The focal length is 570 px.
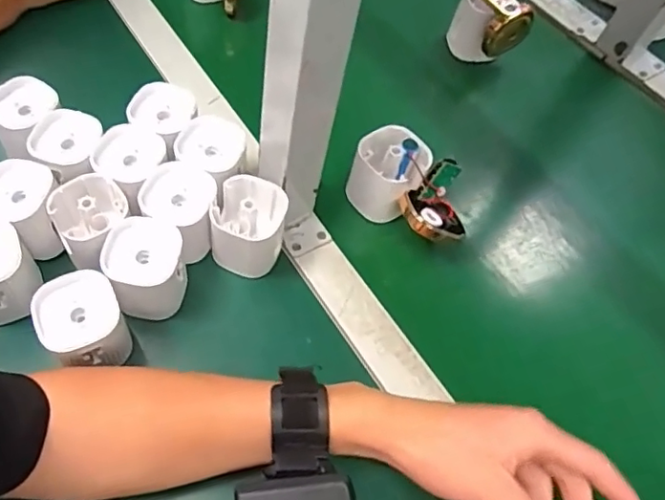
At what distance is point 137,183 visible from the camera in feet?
1.382

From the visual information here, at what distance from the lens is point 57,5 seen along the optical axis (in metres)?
0.602

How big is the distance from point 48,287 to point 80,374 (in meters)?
0.069

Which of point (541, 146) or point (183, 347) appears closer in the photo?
point (183, 347)

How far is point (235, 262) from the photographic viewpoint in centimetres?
45.8

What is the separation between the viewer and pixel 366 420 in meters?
0.346

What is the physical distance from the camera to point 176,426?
33.6cm

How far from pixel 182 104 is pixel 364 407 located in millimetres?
289

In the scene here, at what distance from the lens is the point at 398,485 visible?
392 millimetres

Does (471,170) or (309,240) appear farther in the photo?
(471,170)

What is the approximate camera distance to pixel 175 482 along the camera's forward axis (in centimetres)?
34.9

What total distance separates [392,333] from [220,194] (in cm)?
17.3

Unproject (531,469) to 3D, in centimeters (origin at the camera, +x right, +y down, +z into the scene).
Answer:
(12.1, 13.7, 38.6)

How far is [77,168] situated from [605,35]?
58.4 centimetres

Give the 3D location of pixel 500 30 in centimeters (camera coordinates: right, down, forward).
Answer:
(16.6, -22.5, 60.1)

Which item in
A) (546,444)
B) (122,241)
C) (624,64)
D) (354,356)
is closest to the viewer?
(546,444)

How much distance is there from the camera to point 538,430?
35.2 centimetres

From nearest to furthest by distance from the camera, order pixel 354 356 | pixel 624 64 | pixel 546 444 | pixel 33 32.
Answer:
pixel 546 444, pixel 354 356, pixel 33 32, pixel 624 64

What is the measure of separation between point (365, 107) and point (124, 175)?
10.53 inches

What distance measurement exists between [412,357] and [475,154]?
0.307 metres

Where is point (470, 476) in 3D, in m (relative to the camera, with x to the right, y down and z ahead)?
(0.075, 0.127, 0.341)

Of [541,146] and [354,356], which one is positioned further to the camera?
[541,146]

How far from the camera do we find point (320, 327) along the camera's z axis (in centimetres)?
45.0
